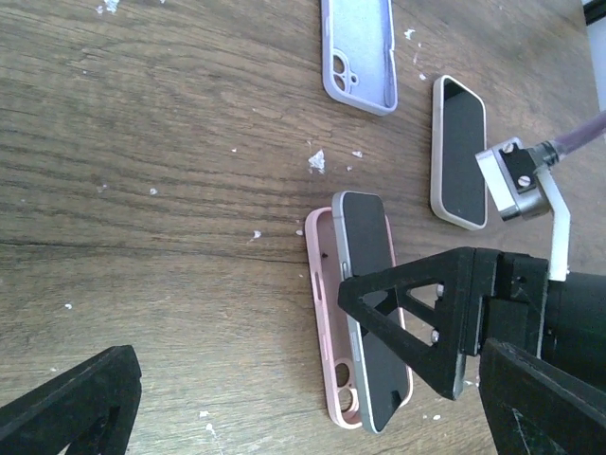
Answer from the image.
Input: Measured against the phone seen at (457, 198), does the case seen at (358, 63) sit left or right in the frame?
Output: left
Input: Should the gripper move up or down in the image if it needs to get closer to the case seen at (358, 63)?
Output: up
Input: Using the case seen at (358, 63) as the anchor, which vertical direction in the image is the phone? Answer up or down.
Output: down
